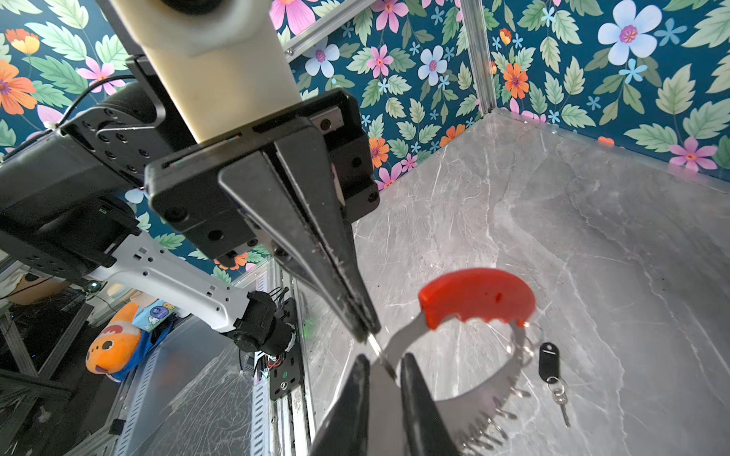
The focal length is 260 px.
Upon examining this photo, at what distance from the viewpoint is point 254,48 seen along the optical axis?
0.320 ft

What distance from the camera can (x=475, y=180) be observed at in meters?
0.607

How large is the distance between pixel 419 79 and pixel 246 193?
2.334 ft

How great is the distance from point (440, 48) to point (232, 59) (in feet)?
2.369

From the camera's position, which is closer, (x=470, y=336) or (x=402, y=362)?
(x=402, y=362)

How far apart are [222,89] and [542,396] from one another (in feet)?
1.418

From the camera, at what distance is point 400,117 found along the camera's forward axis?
738 millimetres

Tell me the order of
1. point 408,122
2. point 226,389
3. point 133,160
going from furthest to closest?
point 408,122
point 226,389
point 133,160

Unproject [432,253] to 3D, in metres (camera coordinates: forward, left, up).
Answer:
(0.533, -0.105, -0.065)

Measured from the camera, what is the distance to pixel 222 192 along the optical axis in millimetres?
112

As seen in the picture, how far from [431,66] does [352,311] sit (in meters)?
0.750

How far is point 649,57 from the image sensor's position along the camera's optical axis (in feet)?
1.302

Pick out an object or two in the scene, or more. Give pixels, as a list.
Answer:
- keyring (549, 363)

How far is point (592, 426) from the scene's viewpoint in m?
0.289

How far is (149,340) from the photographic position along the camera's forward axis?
29.00 inches

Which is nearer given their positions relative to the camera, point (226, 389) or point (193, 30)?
point (193, 30)

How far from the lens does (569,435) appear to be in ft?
0.960

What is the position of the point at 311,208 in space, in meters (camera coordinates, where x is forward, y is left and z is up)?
(0.099, 0.027, 0.004)
